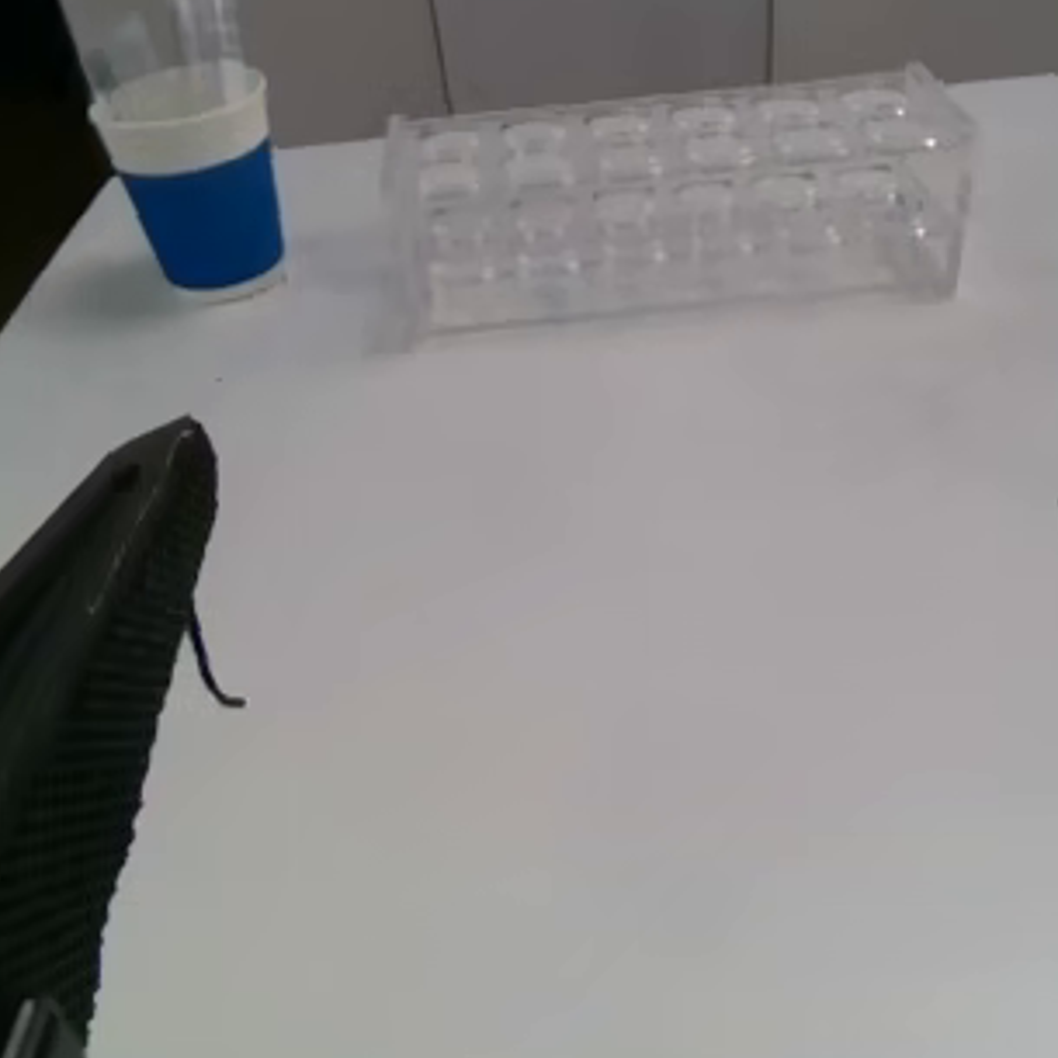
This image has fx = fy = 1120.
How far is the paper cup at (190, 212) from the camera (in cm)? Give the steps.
Actual size ≈ 10.1 cm
Edges: (175, 69), (200, 297)
Size in the image = sqrt((200 - 175)^2 + (297 - 69)^2) = 229 px
Distance from the camera = focal length * actual size / size in the image = 1120 * 10.1 / 229 = 49.4 cm
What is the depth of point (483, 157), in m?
0.473
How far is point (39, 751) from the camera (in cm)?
7.8
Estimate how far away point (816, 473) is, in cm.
39.5
